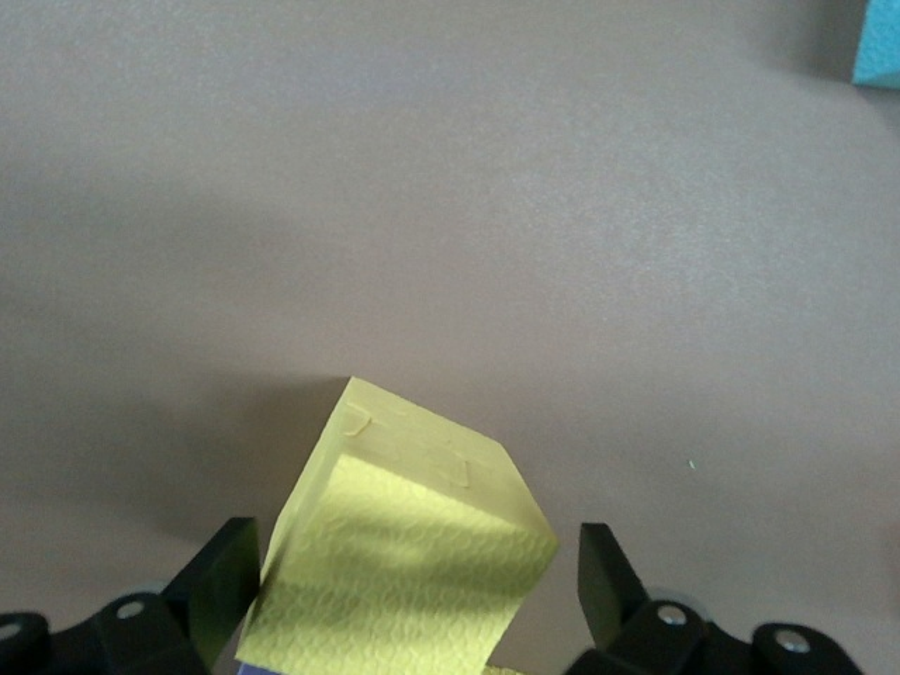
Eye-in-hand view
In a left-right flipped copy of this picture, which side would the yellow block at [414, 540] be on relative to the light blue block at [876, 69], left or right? right
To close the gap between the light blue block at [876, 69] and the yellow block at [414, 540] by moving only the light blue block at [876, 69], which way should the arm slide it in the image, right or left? left
